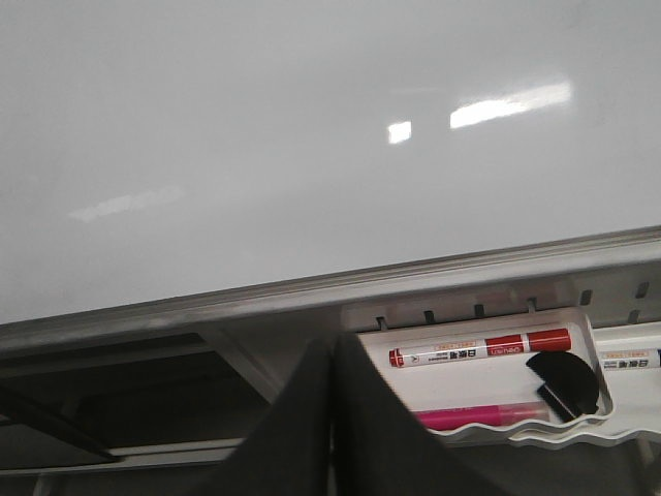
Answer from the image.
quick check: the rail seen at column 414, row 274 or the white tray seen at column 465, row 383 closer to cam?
Comparing the rail seen at column 414, row 274 with the white tray seen at column 465, row 383, the nearer to the camera is the rail.
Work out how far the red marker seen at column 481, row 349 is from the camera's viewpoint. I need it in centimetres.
The depth of the red marker seen at column 481, row 349 is 42.2 cm.
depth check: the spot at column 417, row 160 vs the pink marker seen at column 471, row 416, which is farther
Of the spot at column 417, row 160 and the pink marker seen at column 471, row 416, the one with the larger depth is the pink marker seen at column 471, row 416.
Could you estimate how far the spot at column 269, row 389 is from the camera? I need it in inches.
Seen from the camera, the spot at column 269, row 389 lies at a depth of 20.1 in.
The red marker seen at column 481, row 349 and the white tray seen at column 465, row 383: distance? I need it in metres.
The real-world distance between the red marker seen at column 481, row 349 and the white tray seen at column 465, row 383 is approximately 0.031 m.
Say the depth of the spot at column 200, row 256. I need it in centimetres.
In camera coordinates, the spot at column 200, row 256 has a depth of 31.9 cm.
